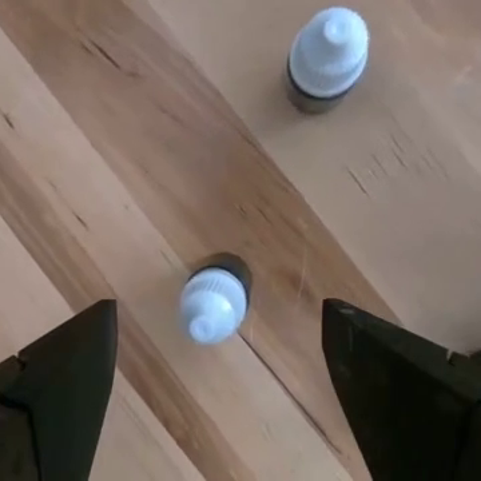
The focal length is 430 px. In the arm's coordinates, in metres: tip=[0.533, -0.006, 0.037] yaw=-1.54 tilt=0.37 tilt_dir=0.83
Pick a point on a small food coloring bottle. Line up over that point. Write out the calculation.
Small food coloring bottle: pixel (214, 301)
Spot straight below the gripper: (224, 315)
Error right in the picture ≈ -0.002 m
Error up in the picture ≈ 0.004 m
Picture right, in the arm's axes = (cos(yaw), sin(yaw)) = (cos(-1.54), sin(-1.54)) = (0.031, -1.000)
Picture up, in the arm's axes = (-sin(yaw), cos(yaw)) = (1.000, 0.031)
Move = error right × picture right + error up × picture up = -0.002 × (0.031, -1.000) + 0.004 × (1.000, 0.031) = (0.004, 0.002) m
New position = tip + move = (0.533, -0.006) + (0.004, 0.002) = (0.537, -0.004) m
Distance to move = √(0.004² + 0.002²) = 0.004 m
Lined up before the move (within 0.02 m)? 0.004 < 0.02, so yes
